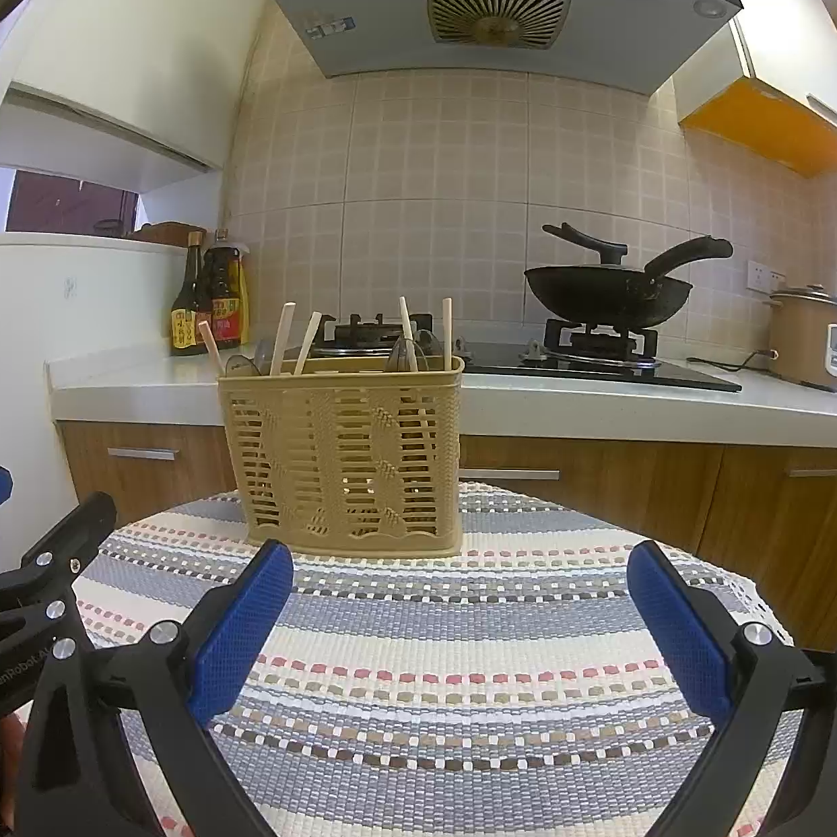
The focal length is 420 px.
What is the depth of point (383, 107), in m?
0.804
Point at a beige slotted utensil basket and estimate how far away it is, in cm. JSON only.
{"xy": [347, 453], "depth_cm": 28.5}
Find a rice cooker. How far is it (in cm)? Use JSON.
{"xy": [807, 353], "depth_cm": 73.2}
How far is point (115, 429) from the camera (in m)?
0.433
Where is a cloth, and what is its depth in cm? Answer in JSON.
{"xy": [481, 708], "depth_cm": 18.2}
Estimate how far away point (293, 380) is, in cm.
26.4
